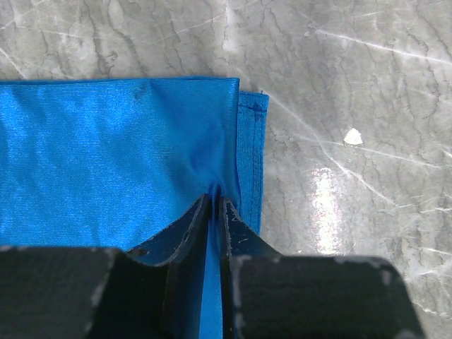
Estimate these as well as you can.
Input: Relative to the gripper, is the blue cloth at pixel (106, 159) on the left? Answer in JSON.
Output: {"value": true}
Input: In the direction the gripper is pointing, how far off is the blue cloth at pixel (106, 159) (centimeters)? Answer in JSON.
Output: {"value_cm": 2.0}
